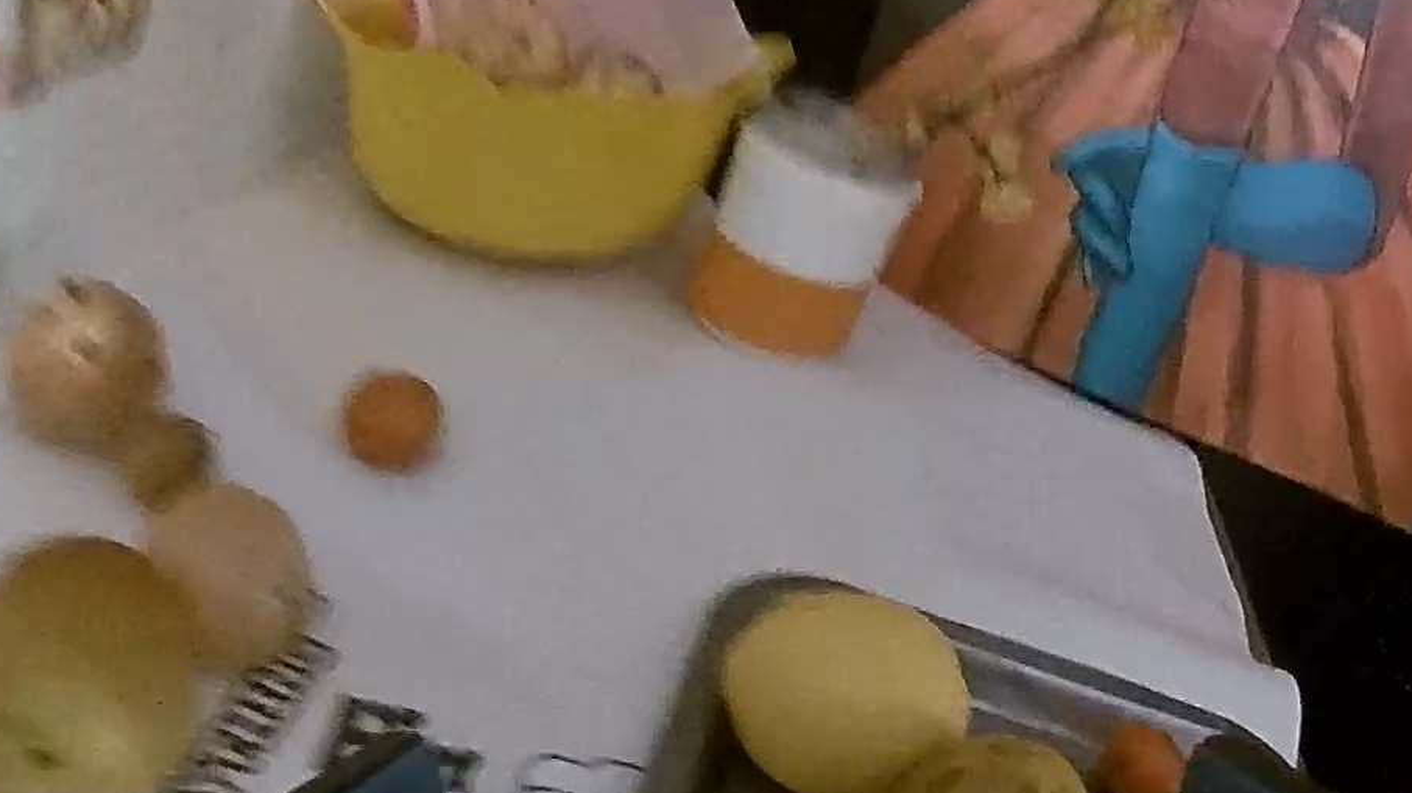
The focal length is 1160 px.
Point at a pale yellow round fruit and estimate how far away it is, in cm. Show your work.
Position in the image: (840, 687)
Edges: (749, 752), (936, 626)
Apparent size = sqrt((936 - 749)**2 + (752 - 626)**2) = 225 px
Real size ~ 5.8 cm
Depth = focal length * real size / apparent size = 1160 * 5.8 / 225 = 29.9 cm
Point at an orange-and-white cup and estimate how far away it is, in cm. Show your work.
Position in the image: (814, 209)
Edges: (743, 343), (853, 115)
Apparent size = sqrt((853 - 743)**2 + (343 - 115)**2) = 253 px
Real size ~ 11.1 cm
Depth = focal length * real size / apparent size = 1160 * 11.1 / 253 = 50.9 cm
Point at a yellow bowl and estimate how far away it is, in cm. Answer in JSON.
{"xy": [519, 173], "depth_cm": 44.6}
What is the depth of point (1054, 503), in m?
0.503
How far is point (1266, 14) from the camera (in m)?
0.739
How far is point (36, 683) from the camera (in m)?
0.182
